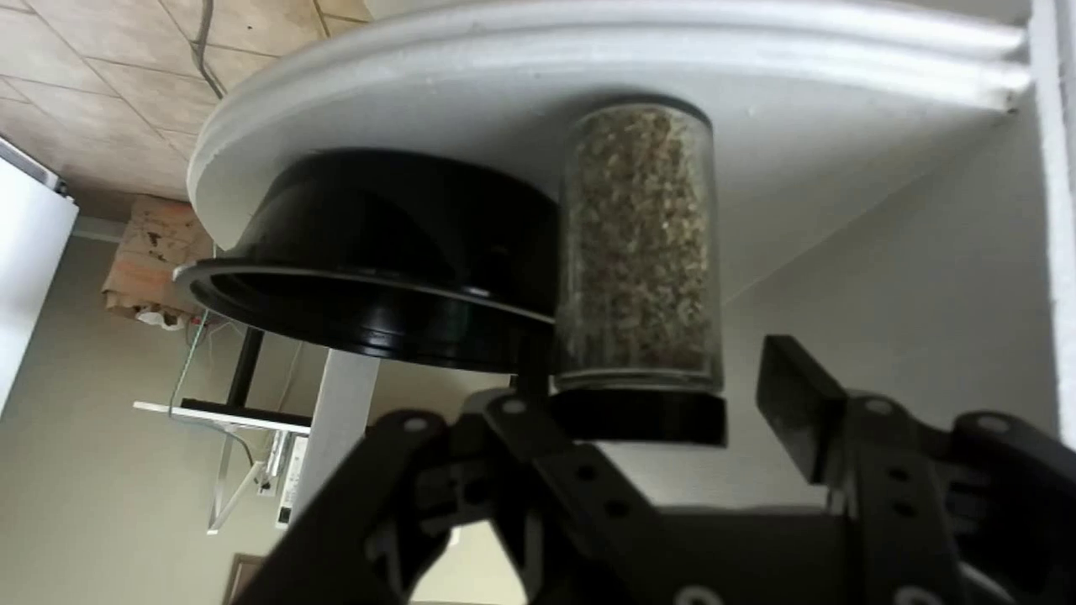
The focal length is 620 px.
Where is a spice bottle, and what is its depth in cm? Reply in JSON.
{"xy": [640, 295], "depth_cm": 15.2}
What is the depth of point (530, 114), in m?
0.188
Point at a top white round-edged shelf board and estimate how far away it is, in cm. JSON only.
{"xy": [846, 91], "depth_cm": 15.7}
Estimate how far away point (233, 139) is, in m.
0.237
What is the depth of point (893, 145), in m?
0.174
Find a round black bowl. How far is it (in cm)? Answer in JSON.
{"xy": [390, 263], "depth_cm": 19.3}
